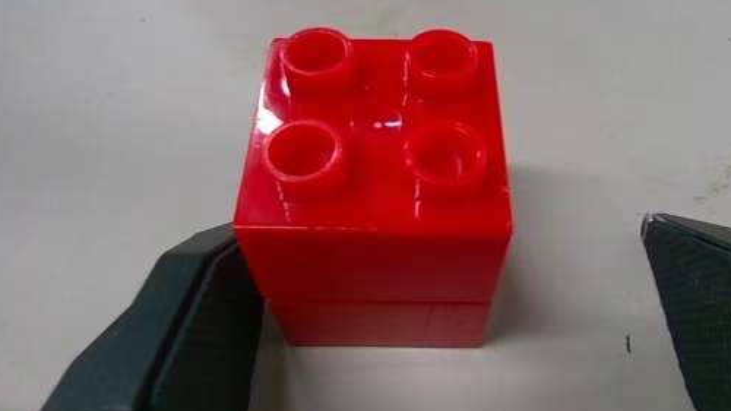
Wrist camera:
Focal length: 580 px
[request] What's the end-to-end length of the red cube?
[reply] Maybe 47 millimetres.
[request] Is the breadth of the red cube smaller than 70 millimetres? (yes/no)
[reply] yes
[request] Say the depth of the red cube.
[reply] About 71 millimetres.
